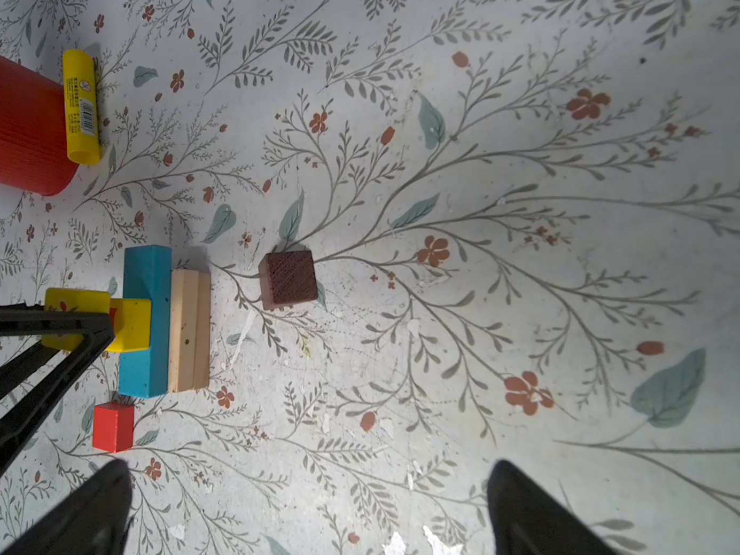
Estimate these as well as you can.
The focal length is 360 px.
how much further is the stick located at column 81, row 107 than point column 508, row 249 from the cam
4 inches
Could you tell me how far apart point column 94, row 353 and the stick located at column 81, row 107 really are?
10 inches
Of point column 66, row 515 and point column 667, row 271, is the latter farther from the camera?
yes
